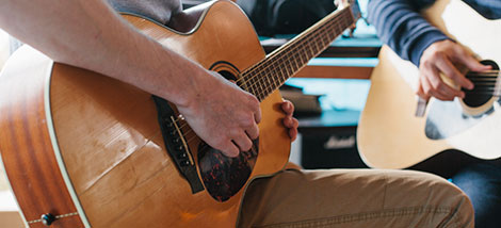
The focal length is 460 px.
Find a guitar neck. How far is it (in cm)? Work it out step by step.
Pixel: (294, 54)
Edges: (245, 90), (351, 12)
Apparent span = √((351 - 245)² + (90 - 12)²) = 132 px
True span ≈ 27.1 cm
Depth = focal length · true span / apparent span = 460 · 27.1 / 132 = 94.4 cm
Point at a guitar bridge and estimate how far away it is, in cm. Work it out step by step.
Pixel: (177, 144)
Edges: (156, 96), (197, 192)
Apparent span = √((197 - 156)² + (192 - 96)²) = 104 px
True span ≈ 15.5 cm
Depth = focal length · true span / apparent span = 460 · 15.5 / 104 = 68.6 cm
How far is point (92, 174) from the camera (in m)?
0.58
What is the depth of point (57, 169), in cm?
56.9
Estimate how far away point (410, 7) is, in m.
1.31
